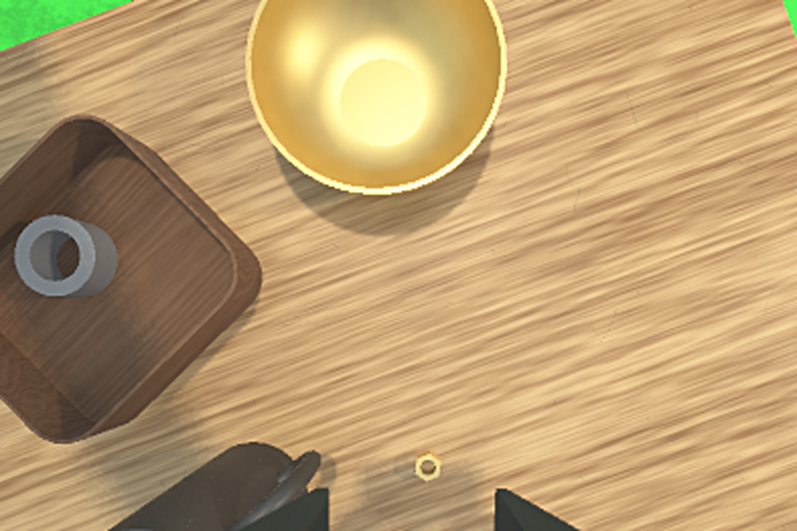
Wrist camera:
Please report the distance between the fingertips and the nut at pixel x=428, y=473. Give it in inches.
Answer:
Right now, the nut at pixel x=428, y=473 is 7.1in from the gripper tips.
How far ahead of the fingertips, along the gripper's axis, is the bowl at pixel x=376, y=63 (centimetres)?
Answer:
To be level with the bowl at pixel x=376, y=63, the gripper must still advance 19.2cm.
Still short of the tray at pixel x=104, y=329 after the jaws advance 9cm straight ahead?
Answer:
Yes.
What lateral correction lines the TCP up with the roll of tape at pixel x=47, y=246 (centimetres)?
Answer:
Compared with the fingertips, the roll of tape at pixel x=47, y=246 sits off to the side by 23.8cm left.
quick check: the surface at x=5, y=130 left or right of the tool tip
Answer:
Relative to the gripper, the surface at x=5, y=130 is on the left.
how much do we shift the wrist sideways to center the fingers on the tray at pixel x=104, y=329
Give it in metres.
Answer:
The lateral shift required before the jaws line up with the tray at pixel x=104, y=329 is 0.208m left.
